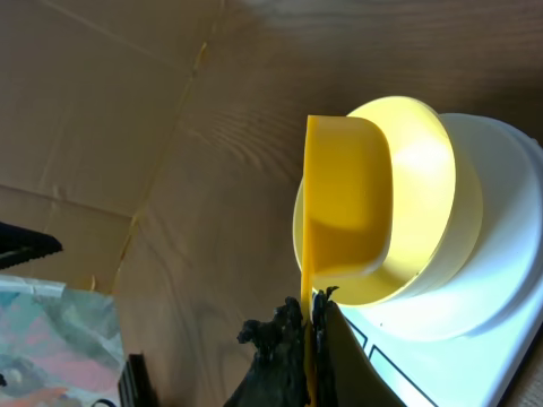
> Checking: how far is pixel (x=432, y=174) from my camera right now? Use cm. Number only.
20.7
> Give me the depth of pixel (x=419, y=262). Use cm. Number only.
19.8
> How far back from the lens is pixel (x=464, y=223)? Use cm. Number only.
16.2
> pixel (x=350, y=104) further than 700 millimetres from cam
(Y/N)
N
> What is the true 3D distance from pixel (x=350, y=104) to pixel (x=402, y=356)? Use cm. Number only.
24.4
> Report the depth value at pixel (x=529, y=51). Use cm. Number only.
22.6
